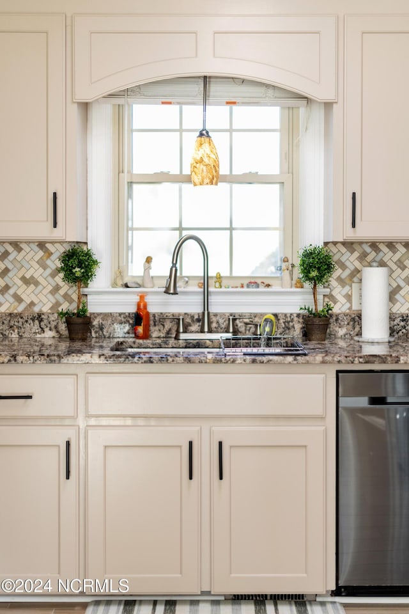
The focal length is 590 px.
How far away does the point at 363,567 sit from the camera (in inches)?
89.0

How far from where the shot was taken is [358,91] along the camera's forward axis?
2545 mm

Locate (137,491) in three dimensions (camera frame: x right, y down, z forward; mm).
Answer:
(-253, 697, 2242)

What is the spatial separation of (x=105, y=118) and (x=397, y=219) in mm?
1460

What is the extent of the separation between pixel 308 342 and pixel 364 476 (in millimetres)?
662

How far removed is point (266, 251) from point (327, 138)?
2.11 feet

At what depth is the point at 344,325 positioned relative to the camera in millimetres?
2881

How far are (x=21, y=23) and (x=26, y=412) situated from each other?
1630 mm

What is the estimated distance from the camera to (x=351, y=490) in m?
2.24

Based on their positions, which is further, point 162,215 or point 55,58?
point 162,215

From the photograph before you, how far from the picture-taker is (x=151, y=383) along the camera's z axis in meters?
2.23

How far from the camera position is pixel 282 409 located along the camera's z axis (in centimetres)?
223

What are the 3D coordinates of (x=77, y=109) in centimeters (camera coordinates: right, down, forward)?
(-55, -85, 256)

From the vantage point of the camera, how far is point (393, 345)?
2512mm

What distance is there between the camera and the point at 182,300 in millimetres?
2883

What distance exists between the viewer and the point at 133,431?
2236mm

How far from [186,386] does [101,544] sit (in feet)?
2.25

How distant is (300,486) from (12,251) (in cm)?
173

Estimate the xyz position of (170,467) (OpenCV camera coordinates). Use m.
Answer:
(-0.13, 0.60, 2.24)

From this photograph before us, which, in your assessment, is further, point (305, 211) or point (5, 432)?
point (305, 211)

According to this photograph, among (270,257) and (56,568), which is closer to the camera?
(56,568)
